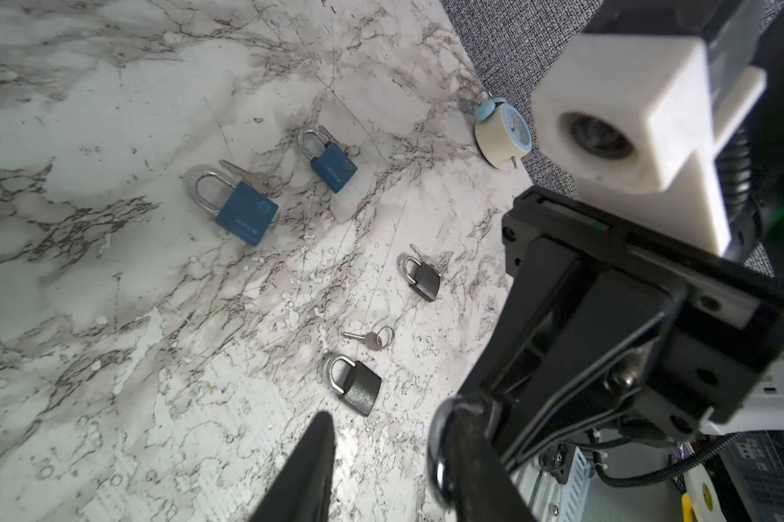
Q1. In image terms, which way, left or right, should the gripper shift to go from the black padlock seen at (x=356, y=389) over to the marble seen at (x=46, y=238)?
A. left B. right
A1. A

Q2. If the photo were cut along a vertical line running between the marble seen at (x=46, y=238) and the black padlock seen at (x=356, y=389), which piece would hold the black padlock seen at (x=356, y=389), the right or left one?
A. left B. right
A2. B

Q3. If this photo were flipped upside down, would the black padlock seen at (x=356, y=389) appear above the marble seen at (x=46, y=238)?
A. yes B. no
A3. A

